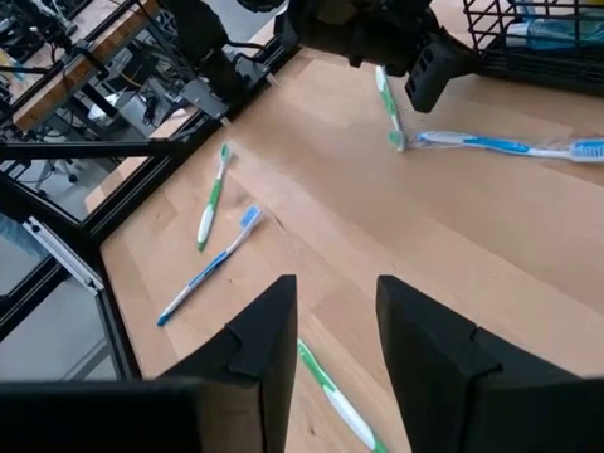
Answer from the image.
* **point (160, 159) camera distance:** 69.7 cm
* **d_depth(point (244, 287), point (554, 237)):** 14.0 cm
* **estimated depth of point (326, 369):** 35.1 cm
* **camera-to-point (57, 316) distance:** 62.5 cm
